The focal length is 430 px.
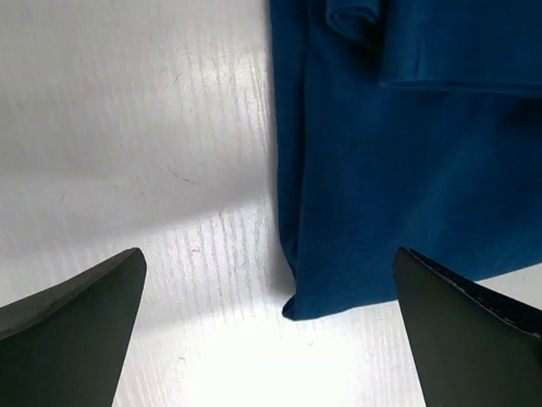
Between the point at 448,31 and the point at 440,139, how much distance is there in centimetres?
4.7

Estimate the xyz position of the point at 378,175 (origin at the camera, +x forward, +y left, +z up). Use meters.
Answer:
(0.180, -0.044, 0.012)

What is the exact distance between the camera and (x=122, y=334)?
0.429 ft

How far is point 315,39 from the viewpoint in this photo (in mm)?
163

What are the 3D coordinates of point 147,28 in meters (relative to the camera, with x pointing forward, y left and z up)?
(0.159, 0.046, 0.064)

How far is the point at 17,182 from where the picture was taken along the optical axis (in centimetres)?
16.2

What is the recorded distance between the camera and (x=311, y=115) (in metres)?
0.17

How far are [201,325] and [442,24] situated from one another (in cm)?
16.0

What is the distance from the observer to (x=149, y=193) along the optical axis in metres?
0.18

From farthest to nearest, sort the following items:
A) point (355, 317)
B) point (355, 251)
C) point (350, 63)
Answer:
point (355, 317), point (355, 251), point (350, 63)

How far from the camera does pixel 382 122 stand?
0.572 ft

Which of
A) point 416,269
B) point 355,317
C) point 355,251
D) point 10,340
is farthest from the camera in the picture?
point 355,317

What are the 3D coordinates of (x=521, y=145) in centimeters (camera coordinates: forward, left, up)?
(20.0, -11.6, 2.7)

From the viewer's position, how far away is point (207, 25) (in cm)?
16.4

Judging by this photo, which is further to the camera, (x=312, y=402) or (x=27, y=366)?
(x=312, y=402)

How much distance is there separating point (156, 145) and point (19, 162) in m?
0.05

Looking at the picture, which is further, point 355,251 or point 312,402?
point 312,402

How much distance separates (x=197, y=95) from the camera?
0.562 feet

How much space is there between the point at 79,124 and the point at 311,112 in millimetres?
88

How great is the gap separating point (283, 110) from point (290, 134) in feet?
0.03

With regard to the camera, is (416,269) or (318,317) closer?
(416,269)

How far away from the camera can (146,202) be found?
17.8 centimetres

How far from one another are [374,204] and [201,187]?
7.3 cm
